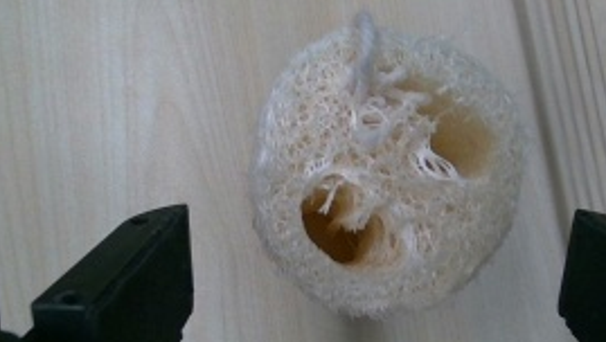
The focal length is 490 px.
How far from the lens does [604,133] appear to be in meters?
0.180

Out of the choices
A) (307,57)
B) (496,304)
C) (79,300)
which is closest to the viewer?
(79,300)

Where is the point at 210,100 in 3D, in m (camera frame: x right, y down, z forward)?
(-0.034, -0.026, 0.185)

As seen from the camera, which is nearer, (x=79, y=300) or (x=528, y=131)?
(x=79, y=300)

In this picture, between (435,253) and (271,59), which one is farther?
(271,59)

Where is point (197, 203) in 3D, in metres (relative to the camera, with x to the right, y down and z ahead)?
(-0.038, 0.012, 0.180)

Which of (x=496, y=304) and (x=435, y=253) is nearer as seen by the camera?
(x=435, y=253)

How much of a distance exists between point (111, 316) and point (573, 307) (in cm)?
8.3

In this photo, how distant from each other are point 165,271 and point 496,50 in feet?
0.501

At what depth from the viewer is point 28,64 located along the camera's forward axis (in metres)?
0.188

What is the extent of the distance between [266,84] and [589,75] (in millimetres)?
123

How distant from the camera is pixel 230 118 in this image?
18.4 centimetres

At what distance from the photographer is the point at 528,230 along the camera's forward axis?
0.176 meters

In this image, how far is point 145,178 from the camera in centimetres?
18.2

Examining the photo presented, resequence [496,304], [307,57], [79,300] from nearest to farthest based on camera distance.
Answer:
1. [79,300]
2. [307,57]
3. [496,304]

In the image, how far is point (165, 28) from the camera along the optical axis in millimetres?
189

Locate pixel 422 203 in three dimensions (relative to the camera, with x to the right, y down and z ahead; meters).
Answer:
(0.025, 0.007, 0.103)

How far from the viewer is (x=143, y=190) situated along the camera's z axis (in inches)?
7.13

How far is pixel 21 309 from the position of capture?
0.176 meters

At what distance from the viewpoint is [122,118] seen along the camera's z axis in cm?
18.5

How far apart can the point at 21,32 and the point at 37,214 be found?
69 millimetres

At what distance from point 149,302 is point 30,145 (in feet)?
0.434

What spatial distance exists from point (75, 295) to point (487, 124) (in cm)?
8.2
